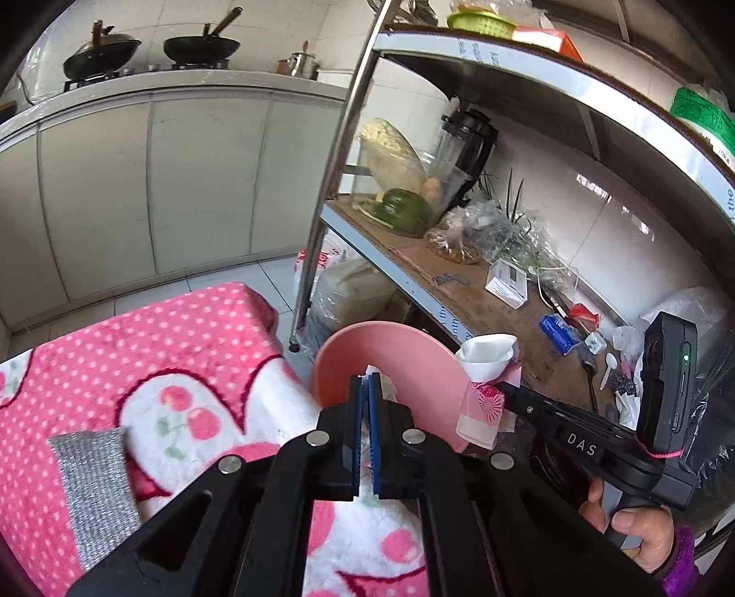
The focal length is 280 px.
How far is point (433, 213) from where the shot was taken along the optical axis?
52.2 centimetres

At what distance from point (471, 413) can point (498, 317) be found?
251 millimetres

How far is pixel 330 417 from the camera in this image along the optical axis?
9.1 centimetres

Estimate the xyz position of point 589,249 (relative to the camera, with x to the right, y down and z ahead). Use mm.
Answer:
(539, -152, 511)

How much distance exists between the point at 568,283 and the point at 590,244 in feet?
0.371

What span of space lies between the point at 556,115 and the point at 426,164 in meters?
0.341

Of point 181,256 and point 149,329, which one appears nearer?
point 149,329

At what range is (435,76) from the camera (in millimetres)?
474

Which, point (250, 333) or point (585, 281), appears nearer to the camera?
point (250, 333)

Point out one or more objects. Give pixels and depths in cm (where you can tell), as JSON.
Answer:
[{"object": "pink dotted blanket", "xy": [184, 331], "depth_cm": 25.8}, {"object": "silver pouch", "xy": [94, 487]}]

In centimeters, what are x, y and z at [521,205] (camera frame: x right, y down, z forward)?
(39.9, -27.1, 60.7)

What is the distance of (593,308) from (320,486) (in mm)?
735

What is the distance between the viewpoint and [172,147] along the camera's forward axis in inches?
23.35

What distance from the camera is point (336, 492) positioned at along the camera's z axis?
65 mm

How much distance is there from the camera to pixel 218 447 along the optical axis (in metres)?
0.196

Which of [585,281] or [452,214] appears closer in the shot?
[452,214]

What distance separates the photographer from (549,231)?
1.903 ft

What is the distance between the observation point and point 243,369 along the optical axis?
25.6 centimetres
